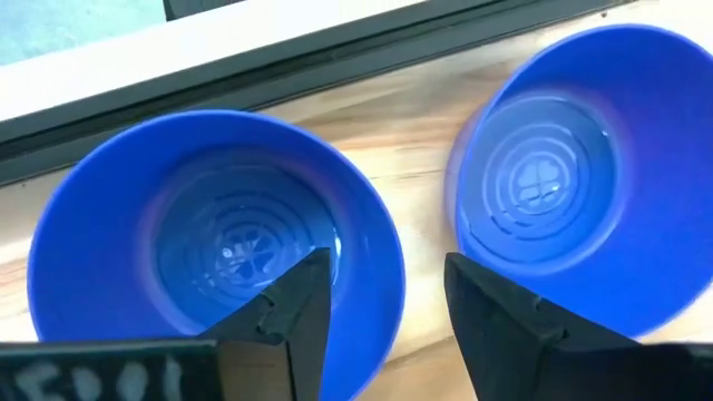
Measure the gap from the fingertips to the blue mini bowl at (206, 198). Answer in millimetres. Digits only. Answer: 91
